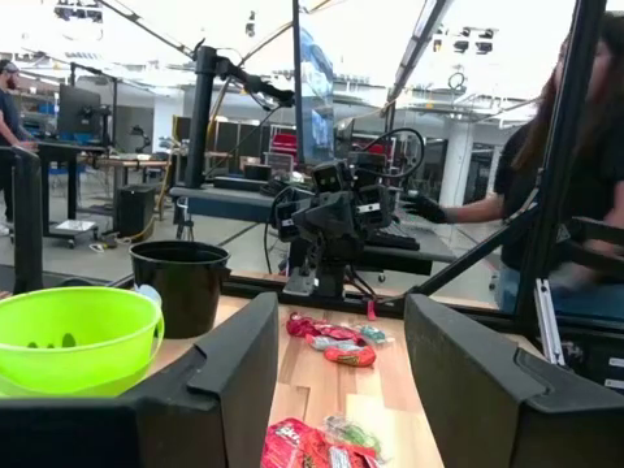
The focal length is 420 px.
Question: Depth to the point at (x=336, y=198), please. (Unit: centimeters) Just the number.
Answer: 60.5

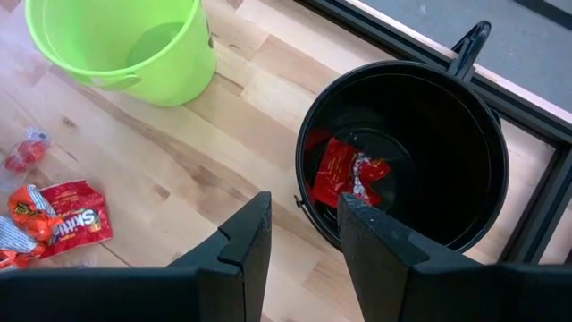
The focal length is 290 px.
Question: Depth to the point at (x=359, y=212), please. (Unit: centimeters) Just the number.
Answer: 8.5

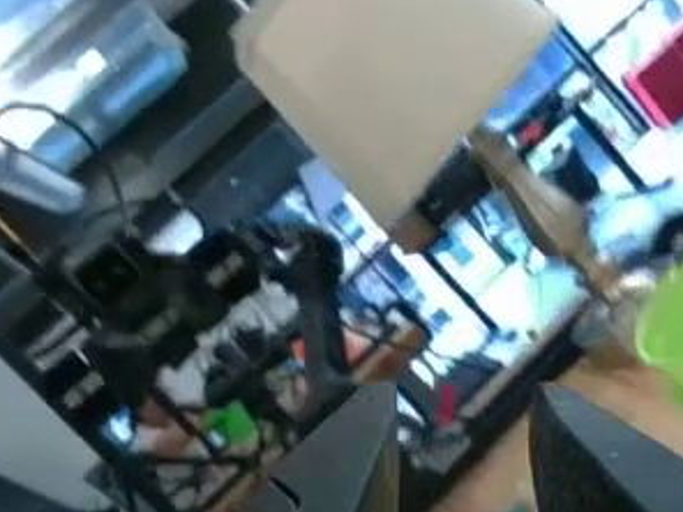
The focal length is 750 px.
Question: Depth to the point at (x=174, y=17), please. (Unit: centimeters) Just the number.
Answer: 386.1

